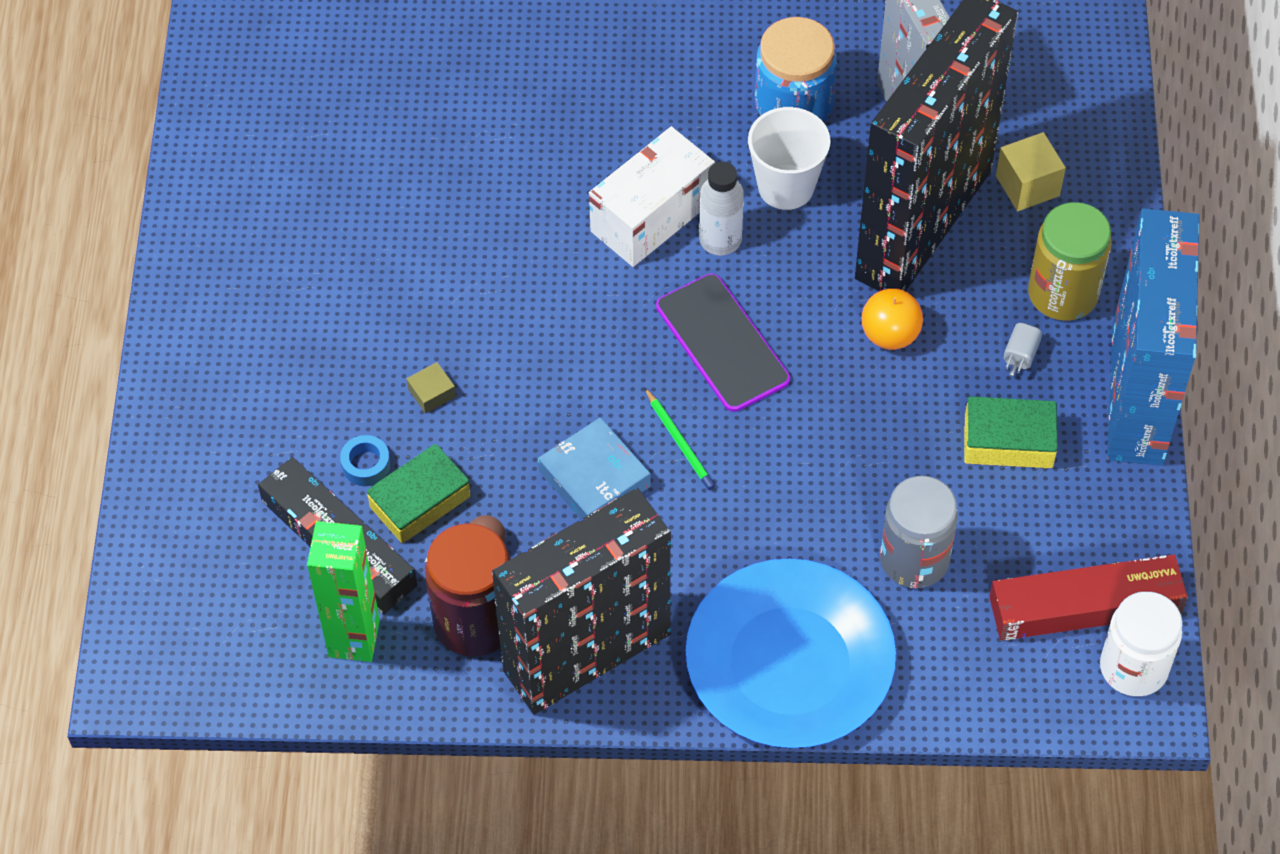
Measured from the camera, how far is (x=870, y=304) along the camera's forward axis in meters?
2.90

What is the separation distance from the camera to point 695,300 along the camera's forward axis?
2.96 m

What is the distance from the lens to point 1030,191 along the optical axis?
299.9 cm

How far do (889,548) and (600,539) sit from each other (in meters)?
0.33

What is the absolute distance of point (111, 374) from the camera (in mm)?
3840

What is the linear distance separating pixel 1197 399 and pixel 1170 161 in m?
0.41

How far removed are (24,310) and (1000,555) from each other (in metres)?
1.65

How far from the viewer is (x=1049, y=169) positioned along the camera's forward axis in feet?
9.80

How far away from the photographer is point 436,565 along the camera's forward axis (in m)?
2.66

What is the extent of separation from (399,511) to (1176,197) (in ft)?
4.91

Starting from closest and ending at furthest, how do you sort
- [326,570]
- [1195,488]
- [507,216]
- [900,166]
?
[326,570]
[900,166]
[507,216]
[1195,488]

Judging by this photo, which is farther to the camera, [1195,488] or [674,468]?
[1195,488]

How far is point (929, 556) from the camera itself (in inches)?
107.42

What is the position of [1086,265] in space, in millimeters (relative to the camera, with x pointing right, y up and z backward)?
(455, 164, -2862)

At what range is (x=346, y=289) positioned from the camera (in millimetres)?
2978

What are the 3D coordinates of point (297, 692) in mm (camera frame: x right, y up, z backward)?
(-333, -258, -2737)

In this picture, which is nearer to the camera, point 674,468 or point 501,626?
point 501,626
